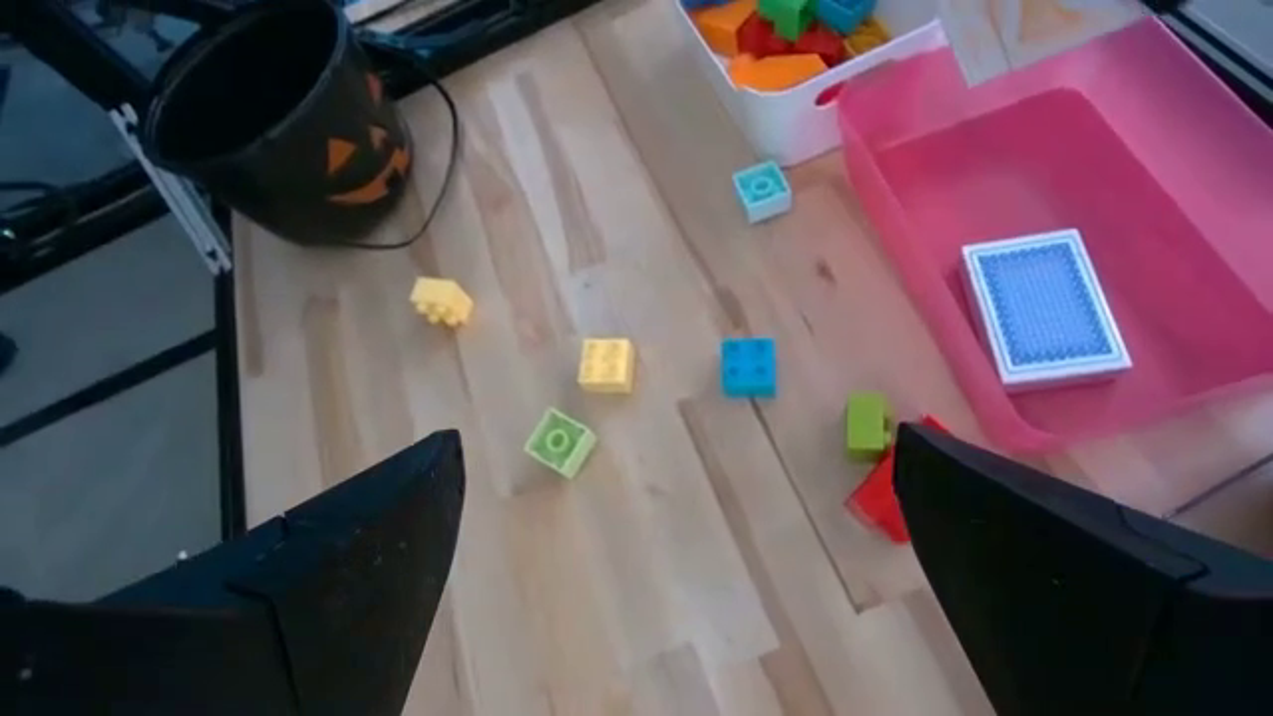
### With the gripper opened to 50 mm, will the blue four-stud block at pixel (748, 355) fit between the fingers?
Yes.

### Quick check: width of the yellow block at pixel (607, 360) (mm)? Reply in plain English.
The breadth of the yellow block at pixel (607, 360) is about 35 mm.

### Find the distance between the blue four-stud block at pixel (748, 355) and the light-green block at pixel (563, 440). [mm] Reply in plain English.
The distance of the blue four-stud block at pixel (748, 355) from the light-green block at pixel (563, 440) is about 128 mm.

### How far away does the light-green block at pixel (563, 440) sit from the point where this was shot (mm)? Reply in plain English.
In camera coordinates, the light-green block at pixel (563, 440) has a depth of 413 mm.

